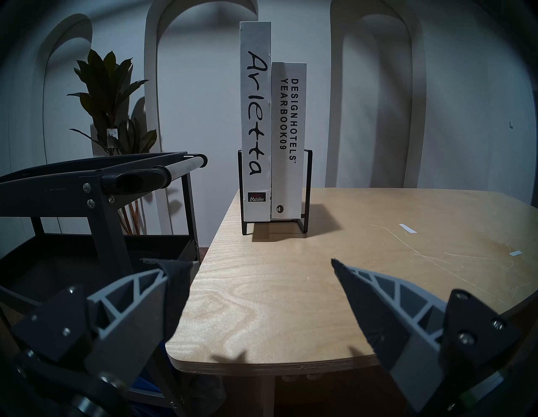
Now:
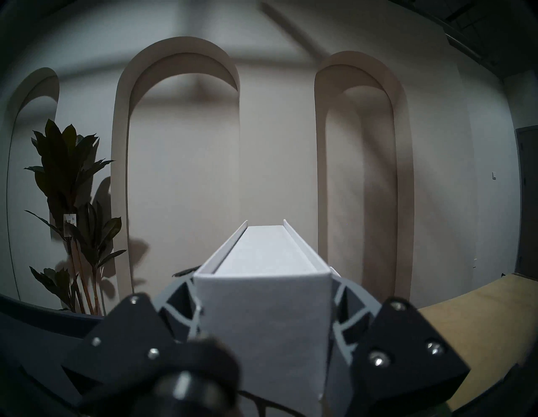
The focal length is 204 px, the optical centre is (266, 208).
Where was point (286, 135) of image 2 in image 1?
[302, 54]
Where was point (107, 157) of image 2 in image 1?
[141, 78]
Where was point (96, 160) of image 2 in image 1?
[131, 82]
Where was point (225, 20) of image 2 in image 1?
out of view
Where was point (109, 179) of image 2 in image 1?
[144, 99]
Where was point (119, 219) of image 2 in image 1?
[154, 131]
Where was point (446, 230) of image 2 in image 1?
[455, 161]
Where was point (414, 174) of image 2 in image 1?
[427, 102]
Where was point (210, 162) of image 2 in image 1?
[230, 82]
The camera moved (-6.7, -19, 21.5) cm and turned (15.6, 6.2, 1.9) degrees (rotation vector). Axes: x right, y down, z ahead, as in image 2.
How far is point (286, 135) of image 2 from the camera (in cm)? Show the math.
Same point in image 1: (302, 54)
Lens distortion: too large to triangulate
Depth by eye: about 128.3 cm
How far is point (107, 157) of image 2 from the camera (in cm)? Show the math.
Same point in image 1: (141, 78)
Lens distortion: too large to triangulate
Depth by eye: about 112.5 cm
